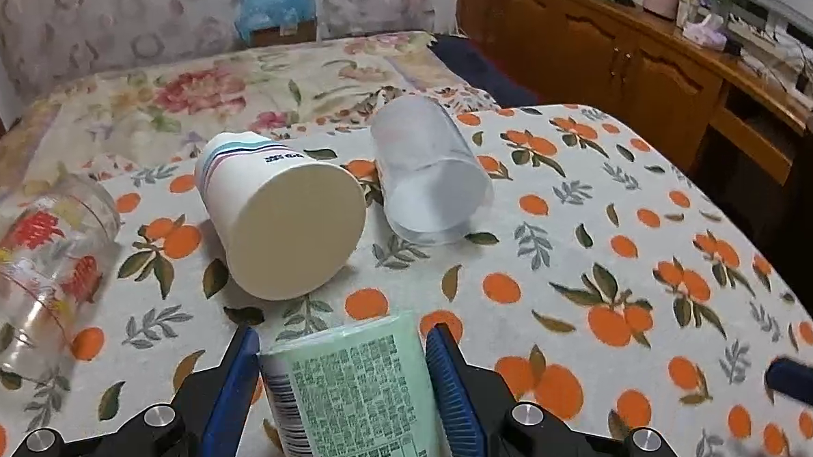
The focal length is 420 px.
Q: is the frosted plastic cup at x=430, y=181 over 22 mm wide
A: yes
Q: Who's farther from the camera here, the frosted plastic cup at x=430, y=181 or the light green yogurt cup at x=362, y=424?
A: the frosted plastic cup
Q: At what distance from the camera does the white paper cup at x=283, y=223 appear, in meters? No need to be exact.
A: 0.18 m
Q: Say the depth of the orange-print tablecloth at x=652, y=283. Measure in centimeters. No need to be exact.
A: 20 cm
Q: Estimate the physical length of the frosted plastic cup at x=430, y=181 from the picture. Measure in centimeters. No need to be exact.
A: 9 cm
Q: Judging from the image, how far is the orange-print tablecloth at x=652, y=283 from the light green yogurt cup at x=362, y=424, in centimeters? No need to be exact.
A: 21 cm
